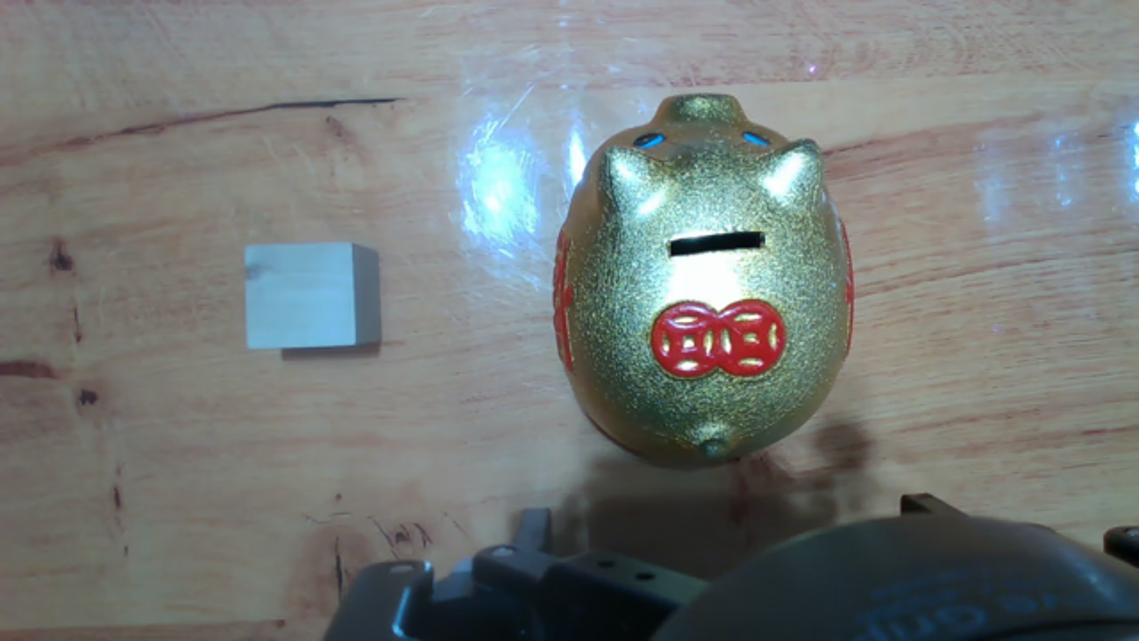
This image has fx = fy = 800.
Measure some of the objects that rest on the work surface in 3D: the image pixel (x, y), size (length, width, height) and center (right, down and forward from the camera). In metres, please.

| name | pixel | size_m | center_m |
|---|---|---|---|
| gold piggy bank | [703, 275] | [0.141, 0.126, 0.124] | [0.051, -0.016, 0.364] |
| white cube | [298, 296] | [0.055, 0.048, 0.049] | [-0.124, -0.013, 0.405] |

